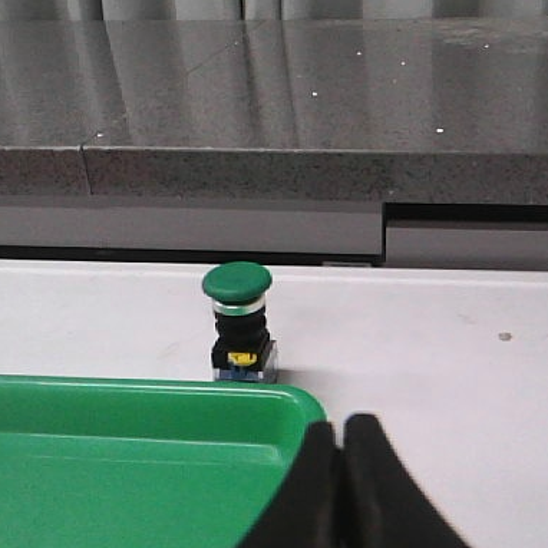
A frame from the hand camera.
1. From the fingertips, how would one move along the gripper's axes to arrive at the green plastic tray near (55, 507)?
0.139 m to the left / 0.152 m down / 0.184 m forward.
